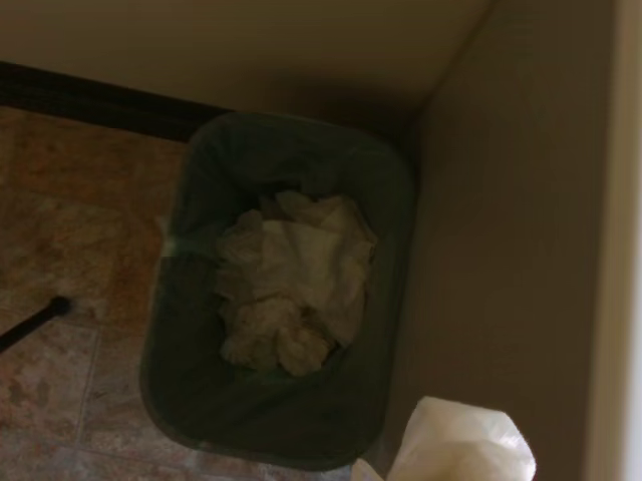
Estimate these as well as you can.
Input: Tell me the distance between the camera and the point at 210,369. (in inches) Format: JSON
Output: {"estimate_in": 32.4}
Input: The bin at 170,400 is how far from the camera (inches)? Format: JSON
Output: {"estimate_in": 26.9}
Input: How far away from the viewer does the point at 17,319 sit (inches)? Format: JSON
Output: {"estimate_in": 41.3}
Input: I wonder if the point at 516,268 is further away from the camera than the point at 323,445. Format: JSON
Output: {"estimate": false}
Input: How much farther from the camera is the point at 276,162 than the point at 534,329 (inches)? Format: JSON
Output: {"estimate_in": 16.7}
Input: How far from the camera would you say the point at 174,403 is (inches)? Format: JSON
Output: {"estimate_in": 27.1}
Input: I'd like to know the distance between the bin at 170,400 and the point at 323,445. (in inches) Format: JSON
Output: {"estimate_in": 7.1}
